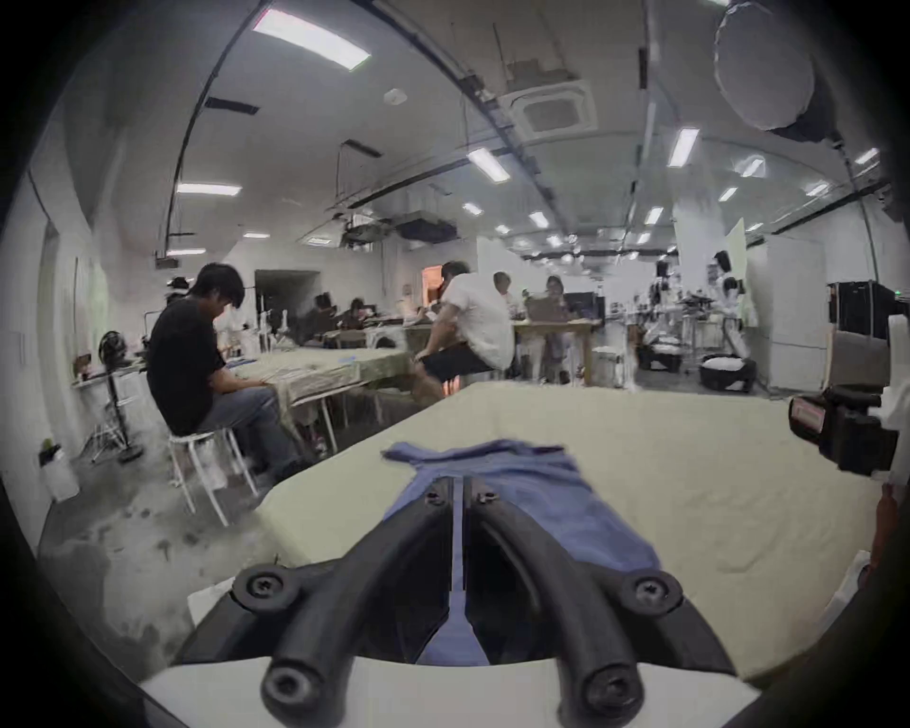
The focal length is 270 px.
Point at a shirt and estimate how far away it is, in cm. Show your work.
Position in the image: (485, 324)
Endpoints: (458, 275), (509, 365)
Apparent span = √((509 − 458)² + (365 − 275)²) = 103 px
Actual span ≈ 68.5 cm
Distance from the camera = focal length × actual span ÷ apparent span = 270 × 68.5 ÷ 103 = 179.6 cm
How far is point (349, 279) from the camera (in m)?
7.050
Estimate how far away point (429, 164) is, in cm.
566.1
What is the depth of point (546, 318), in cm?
224.6
